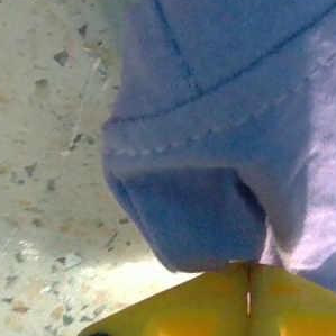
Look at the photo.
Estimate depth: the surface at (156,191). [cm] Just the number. 10.0
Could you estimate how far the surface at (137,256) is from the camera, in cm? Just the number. 10.9
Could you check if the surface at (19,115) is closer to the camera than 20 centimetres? yes
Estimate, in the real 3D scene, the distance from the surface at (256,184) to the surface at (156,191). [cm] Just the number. 2.3
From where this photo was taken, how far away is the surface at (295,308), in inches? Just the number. 2.8
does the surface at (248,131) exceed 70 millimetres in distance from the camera yes
